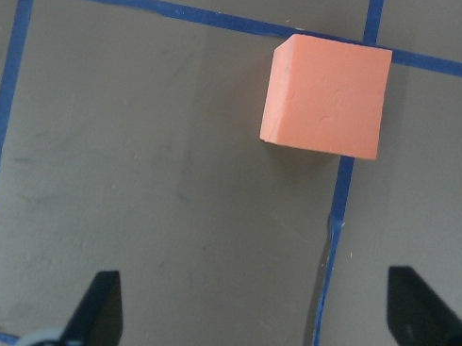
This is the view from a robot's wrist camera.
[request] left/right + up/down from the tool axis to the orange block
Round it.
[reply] right by 5 centimetres / up by 6 centimetres
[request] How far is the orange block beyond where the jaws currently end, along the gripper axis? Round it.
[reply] 9 centimetres
